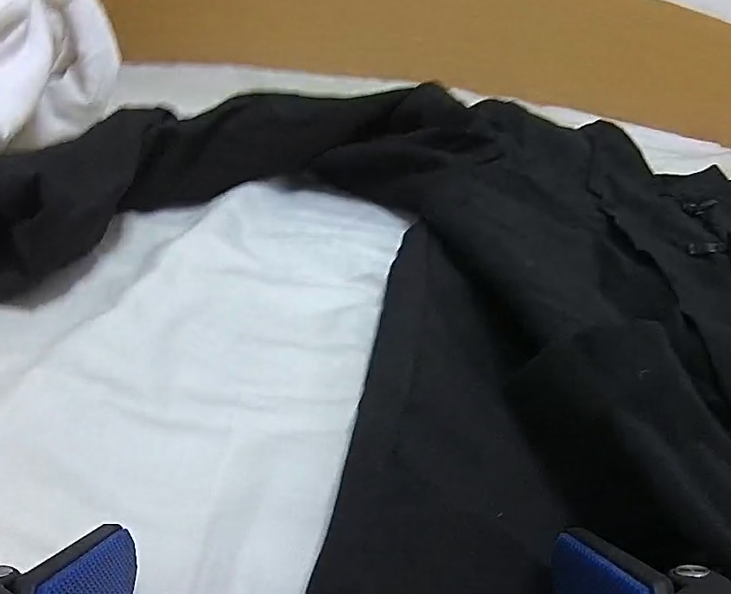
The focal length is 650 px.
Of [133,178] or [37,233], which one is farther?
[133,178]

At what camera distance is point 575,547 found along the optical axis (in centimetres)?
12.4

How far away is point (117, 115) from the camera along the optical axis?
347 mm

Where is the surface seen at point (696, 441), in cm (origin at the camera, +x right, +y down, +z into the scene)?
(9.8, 4.0, 16.9)

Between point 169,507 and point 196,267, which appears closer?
point 169,507

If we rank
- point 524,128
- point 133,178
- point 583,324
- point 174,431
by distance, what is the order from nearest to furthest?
point 174,431 < point 583,324 < point 133,178 < point 524,128

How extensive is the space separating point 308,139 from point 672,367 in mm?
285

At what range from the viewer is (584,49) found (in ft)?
2.872

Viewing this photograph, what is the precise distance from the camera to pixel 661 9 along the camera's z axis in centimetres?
83.5

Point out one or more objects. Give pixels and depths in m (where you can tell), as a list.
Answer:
- black garment (637, 316)
- bed (75, 385): 0.210 m

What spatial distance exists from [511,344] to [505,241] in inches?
2.73

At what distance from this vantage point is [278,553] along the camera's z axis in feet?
0.527

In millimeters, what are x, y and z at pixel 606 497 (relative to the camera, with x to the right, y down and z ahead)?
(72, 57, 174)

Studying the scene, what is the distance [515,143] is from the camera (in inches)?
18.35

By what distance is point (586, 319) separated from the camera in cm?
23.6

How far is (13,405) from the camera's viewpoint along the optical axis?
19.5 centimetres

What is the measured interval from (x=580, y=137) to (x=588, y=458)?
410 mm

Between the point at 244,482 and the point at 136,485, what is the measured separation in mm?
32
